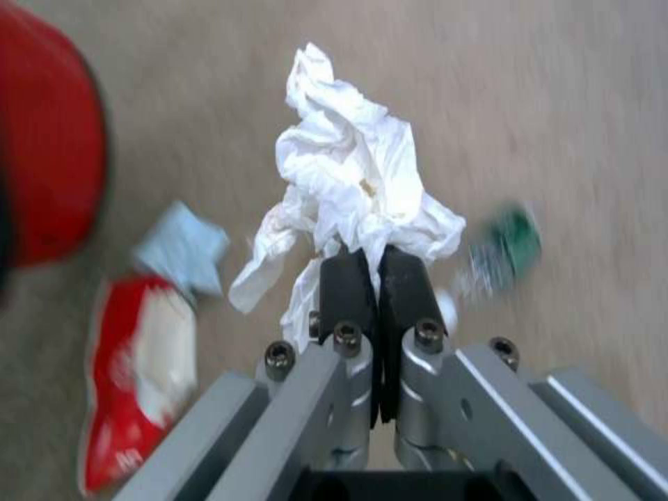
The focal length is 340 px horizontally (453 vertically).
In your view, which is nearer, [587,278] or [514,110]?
[587,278]

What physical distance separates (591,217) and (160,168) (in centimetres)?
63.2

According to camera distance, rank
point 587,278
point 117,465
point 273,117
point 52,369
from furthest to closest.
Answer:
point 273,117 → point 587,278 → point 52,369 → point 117,465

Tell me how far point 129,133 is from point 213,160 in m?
0.137

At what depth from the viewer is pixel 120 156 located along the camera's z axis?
0.495 meters

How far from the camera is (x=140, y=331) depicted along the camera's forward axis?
13.85 inches

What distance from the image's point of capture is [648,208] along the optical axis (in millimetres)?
501

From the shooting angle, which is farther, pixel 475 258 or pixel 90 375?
pixel 475 258

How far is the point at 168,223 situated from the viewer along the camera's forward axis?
0.451 metres

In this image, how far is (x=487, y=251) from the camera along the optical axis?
0.409m

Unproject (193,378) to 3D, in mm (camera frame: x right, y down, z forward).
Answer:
(-153, 104, 367)

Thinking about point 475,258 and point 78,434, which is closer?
point 78,434

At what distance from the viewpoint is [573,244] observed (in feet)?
1.546

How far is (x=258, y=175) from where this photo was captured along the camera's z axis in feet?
1.623

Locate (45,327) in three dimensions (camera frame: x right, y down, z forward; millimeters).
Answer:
(-340, 67, 397)

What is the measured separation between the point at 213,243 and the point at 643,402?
0.537 m

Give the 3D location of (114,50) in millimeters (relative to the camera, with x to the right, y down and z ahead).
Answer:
(-378, -260, 579)

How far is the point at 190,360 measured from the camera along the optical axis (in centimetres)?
37.3

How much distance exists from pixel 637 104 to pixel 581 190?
21.3cm

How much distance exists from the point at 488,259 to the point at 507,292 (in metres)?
0.063

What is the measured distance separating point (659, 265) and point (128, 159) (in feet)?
2.496

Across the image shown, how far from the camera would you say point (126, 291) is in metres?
0.384

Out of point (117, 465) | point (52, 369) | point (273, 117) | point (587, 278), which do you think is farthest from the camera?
point (273, 117)
